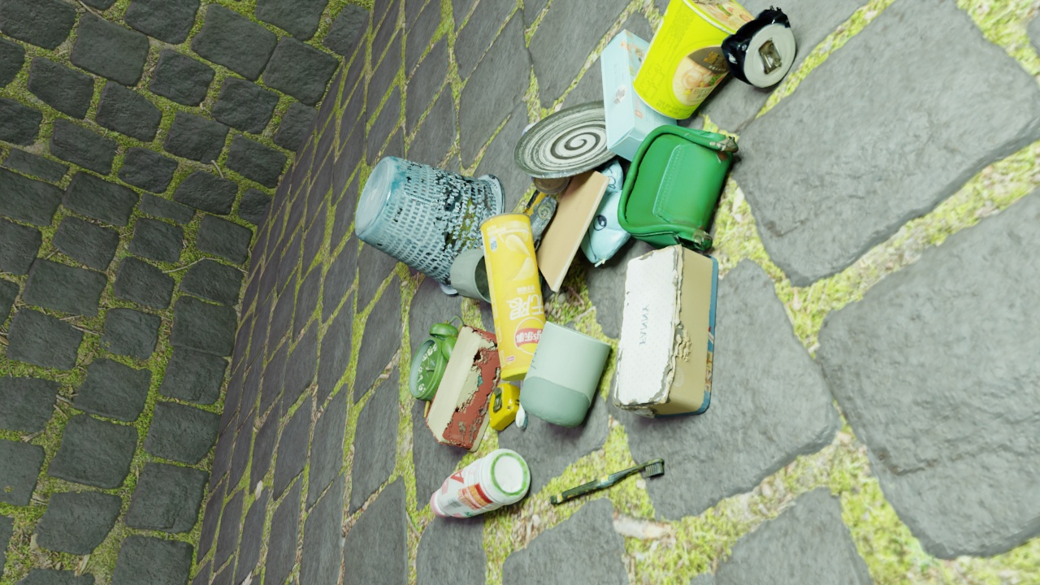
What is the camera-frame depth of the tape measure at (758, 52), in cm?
75.8
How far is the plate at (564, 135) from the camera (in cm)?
99.3
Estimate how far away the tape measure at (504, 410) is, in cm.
102.2
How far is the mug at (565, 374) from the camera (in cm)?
88.4
